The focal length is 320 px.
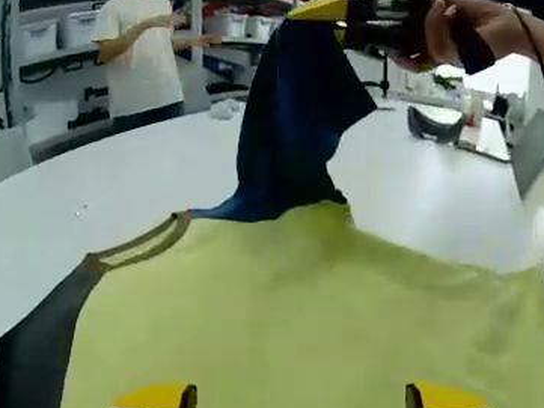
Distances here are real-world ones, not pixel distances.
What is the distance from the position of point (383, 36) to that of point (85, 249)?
1.275 feet

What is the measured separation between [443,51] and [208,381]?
1.077 ft

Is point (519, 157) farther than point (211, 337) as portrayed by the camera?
Yes

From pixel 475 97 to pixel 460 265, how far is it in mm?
1221

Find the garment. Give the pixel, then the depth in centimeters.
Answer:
(309, 337), 20.7 centimeters

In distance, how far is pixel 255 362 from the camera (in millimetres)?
189

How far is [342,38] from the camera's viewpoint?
24.6cm

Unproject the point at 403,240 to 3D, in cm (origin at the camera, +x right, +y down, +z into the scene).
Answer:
(14.3, 3.7, 32.8)

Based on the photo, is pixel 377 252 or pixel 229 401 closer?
pixel 229 401

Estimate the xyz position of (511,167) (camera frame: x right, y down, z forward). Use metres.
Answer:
(0.576, -0.110, 0.619)

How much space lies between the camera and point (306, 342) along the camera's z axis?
0.203 metres

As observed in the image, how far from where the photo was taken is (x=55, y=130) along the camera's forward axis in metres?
1.717

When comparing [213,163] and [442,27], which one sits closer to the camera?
[442,27]

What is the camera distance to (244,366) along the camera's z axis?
0.611 feet

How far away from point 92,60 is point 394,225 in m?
2.883

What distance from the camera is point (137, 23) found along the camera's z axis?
1249 mm

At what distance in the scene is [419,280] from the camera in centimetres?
25.0

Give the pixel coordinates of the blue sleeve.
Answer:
(287, 112)

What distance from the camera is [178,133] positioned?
3.079 feet
